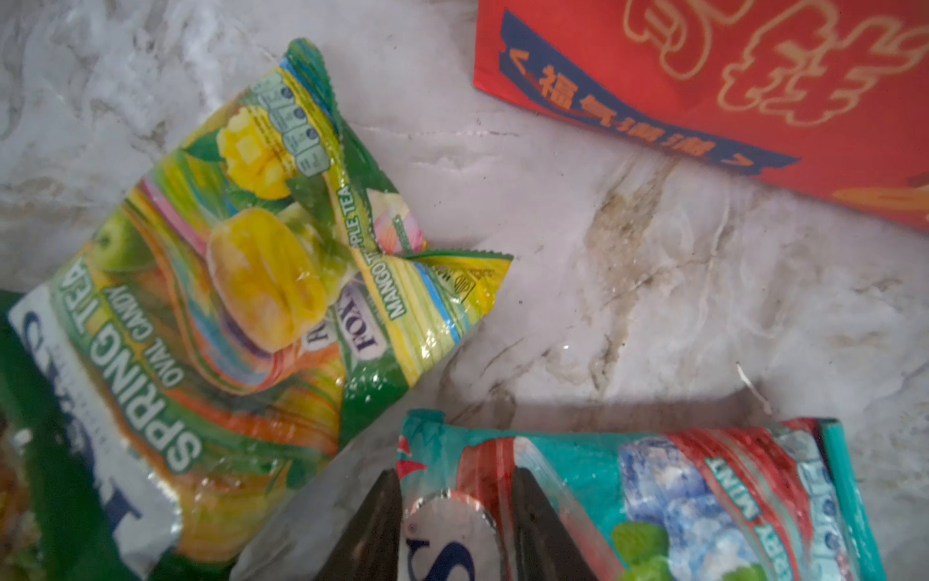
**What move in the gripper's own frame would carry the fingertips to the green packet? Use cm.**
6.3 cm left; 4.1 cm up; 3.2 cm forward.

